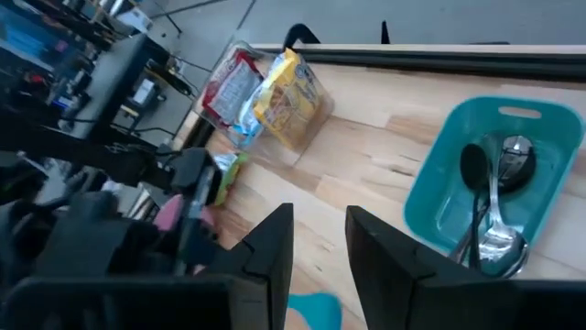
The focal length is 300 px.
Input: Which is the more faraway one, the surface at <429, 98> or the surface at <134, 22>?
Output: surface at <134, 22>
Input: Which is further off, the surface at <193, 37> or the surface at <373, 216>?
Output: surface at <193, 37>
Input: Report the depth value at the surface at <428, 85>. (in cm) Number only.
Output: 40.2
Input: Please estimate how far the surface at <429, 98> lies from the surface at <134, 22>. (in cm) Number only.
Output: 522.0
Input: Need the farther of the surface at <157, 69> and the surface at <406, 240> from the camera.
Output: surface at <157, 69>
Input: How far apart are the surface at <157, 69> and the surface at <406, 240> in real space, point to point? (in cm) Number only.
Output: 168.5
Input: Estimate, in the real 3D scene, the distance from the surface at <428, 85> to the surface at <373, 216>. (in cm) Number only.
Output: 37.1
